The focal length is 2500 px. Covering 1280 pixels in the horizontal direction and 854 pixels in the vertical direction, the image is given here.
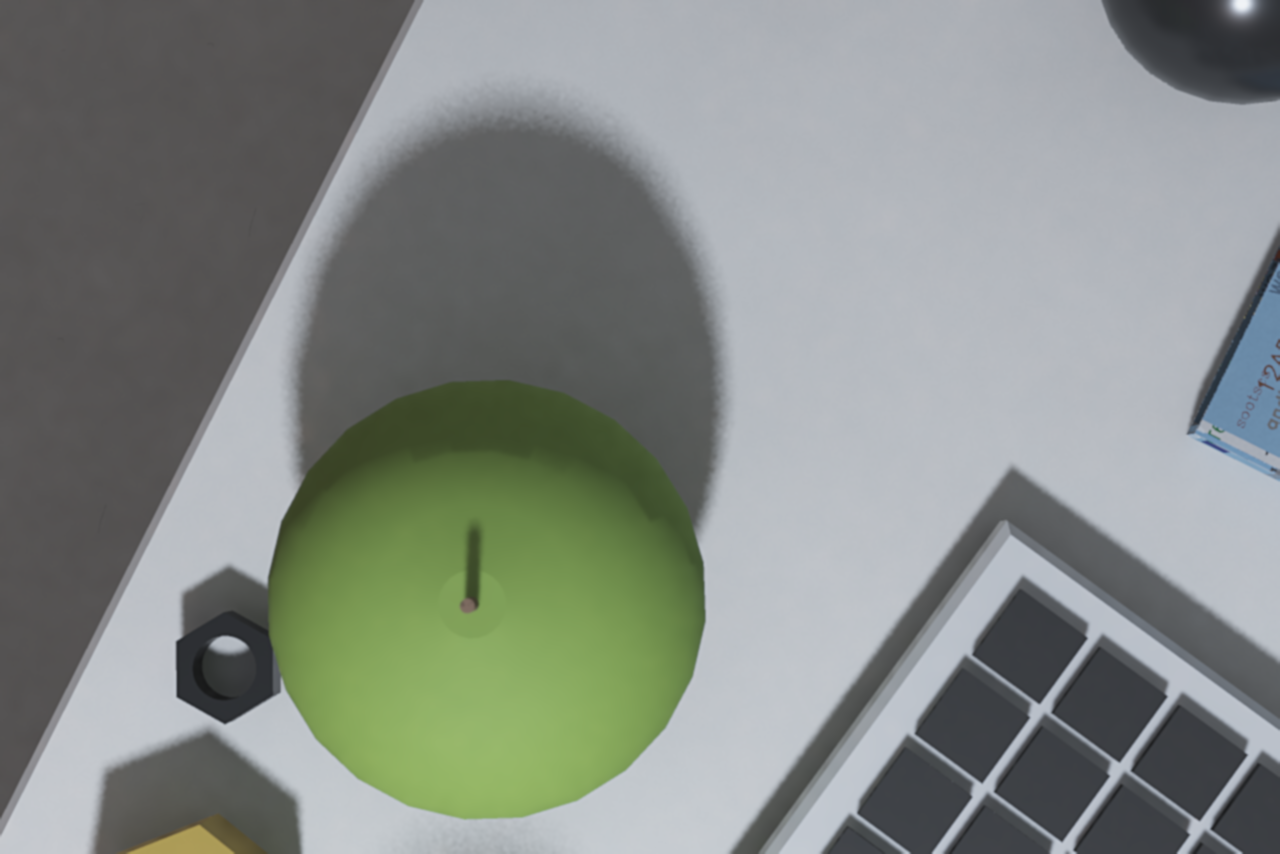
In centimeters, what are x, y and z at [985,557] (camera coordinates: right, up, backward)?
(6.8, -2.6, -48.9)

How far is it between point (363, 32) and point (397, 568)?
0.884m

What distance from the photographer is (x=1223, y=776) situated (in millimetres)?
483

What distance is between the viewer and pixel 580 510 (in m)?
0.435

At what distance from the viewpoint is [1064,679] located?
0.487 metres

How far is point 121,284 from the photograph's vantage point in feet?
4.184

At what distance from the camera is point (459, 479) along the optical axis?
0.434 metres

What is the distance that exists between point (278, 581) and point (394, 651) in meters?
0.031

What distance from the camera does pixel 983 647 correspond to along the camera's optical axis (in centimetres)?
48.4

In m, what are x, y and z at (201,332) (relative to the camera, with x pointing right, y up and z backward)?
(-0.223, 0.048, -1.274)

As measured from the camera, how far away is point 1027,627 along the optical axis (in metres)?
0.484

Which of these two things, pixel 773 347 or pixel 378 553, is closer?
pixel 378 553

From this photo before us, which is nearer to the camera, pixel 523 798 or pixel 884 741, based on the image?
pixel 523 798

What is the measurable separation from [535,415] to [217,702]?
9.8cm

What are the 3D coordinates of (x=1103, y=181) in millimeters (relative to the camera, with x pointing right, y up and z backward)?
(94, 50, -505)

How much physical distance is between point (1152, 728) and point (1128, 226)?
10.1 cm

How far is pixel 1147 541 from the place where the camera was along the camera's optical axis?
502 mm

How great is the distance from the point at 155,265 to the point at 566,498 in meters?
0.878

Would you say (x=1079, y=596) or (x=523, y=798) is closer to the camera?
(x=523, y=798)

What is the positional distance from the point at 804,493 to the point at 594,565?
8.2 cm

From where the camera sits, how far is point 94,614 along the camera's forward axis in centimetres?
126.9
